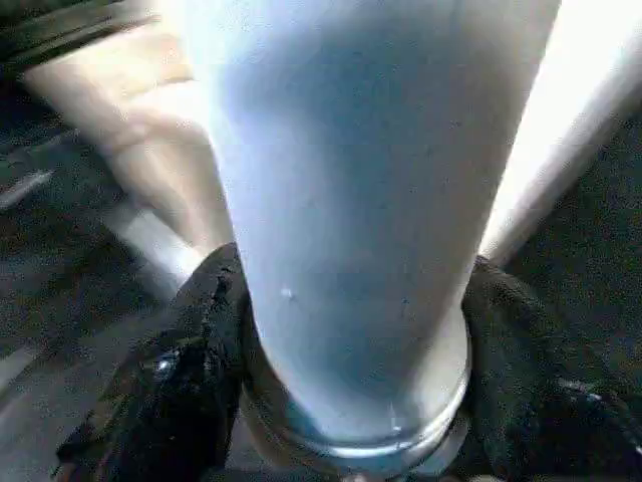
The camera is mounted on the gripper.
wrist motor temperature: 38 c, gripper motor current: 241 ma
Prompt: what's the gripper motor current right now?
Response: 241 ma

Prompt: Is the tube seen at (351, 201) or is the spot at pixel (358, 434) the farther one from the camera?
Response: spot at pixel (358, 434)

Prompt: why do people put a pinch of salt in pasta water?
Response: it seasons the pasta while it cooks.

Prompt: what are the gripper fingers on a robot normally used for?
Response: they're used for grabbing and holding things.

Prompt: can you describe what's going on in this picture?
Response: a pale, smooth, tube-like object fills the middle of the view, with a shiny ring around its lower end and dark, glossy shapes on both sides of it. behind it there are blurry beige and white shapes against a dark background. the picture looks smeared, as if the camera was moving.

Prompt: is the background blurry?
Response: yes, the background is quite blurry.

